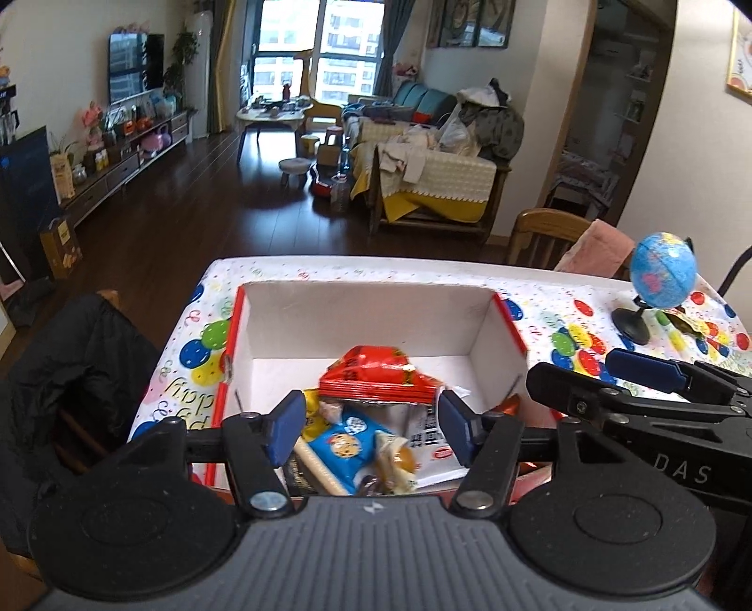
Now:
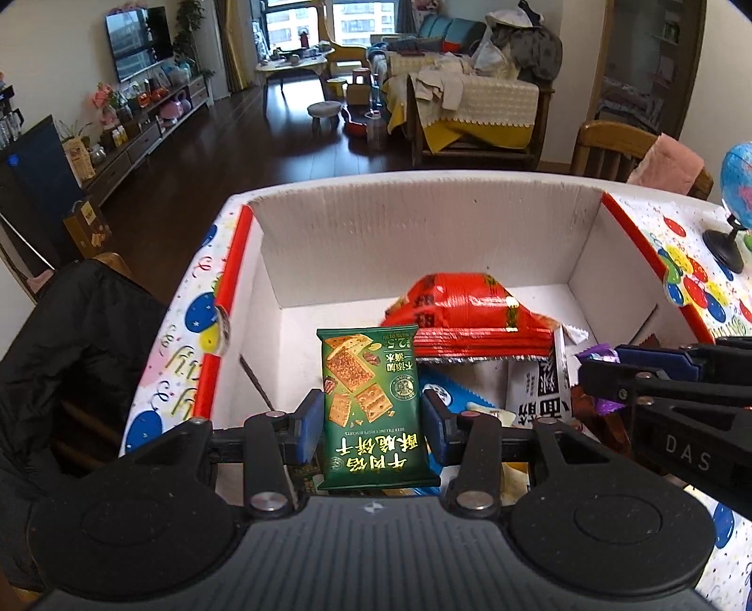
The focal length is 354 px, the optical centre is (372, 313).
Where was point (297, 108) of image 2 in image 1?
[269, 159]
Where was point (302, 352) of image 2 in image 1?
[267, 391]
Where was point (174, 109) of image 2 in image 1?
[155, 141]
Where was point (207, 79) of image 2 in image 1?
[189, 116]
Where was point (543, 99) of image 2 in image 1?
[499, 177]
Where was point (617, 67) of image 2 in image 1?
[581, 142]
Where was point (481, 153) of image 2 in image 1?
[434, 225]
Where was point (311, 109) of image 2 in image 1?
[282, 164]
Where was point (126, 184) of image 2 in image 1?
[100, 208]
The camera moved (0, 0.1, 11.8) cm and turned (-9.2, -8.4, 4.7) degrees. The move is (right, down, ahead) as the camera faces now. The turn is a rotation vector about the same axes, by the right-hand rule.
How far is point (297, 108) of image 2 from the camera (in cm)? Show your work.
Same point in image 1: (269, 159)
Lens distortion: too large to triangulate
Depth by eye ≈ 283.1 cm
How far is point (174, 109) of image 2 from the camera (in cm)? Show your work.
Same point in image 1: (155, 141)
Lens distortion: too large to triangulate
Depth by eye ≈ 247.5 cm
